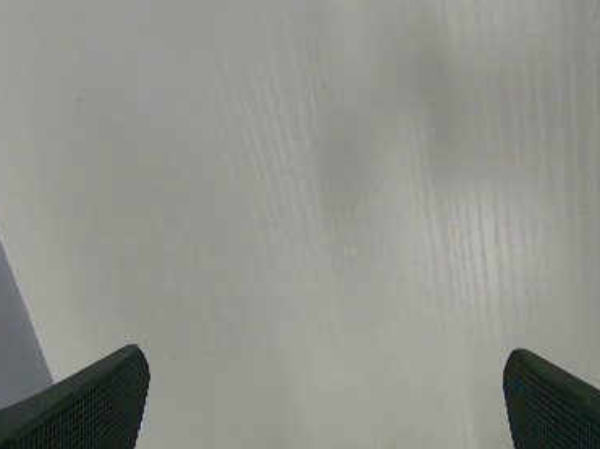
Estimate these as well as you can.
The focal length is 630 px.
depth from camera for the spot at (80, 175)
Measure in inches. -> 11.6 inches.
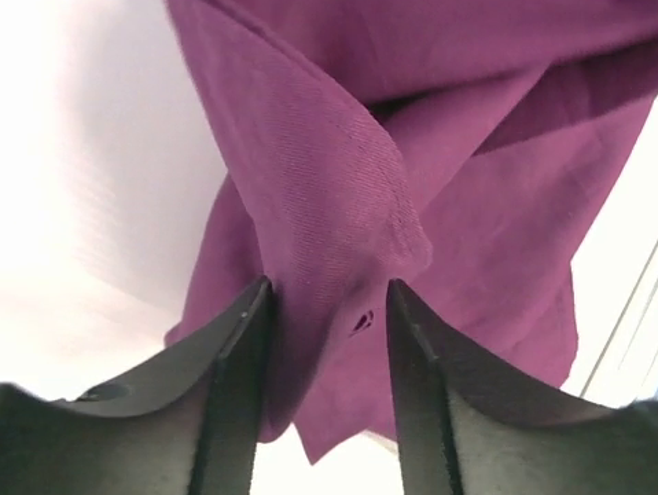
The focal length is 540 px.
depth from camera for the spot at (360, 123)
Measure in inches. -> 4.7 inches.
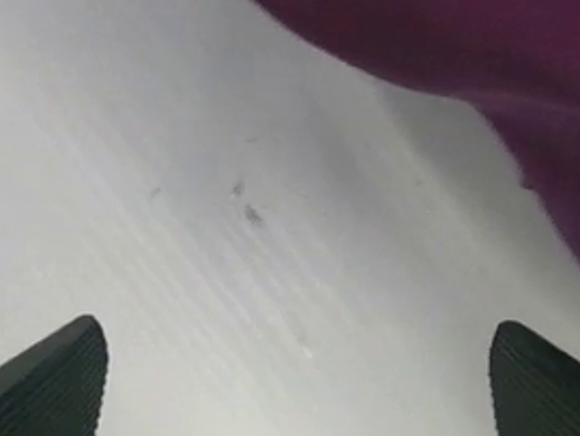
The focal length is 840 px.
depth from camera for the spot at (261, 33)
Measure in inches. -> 7.8 inches.
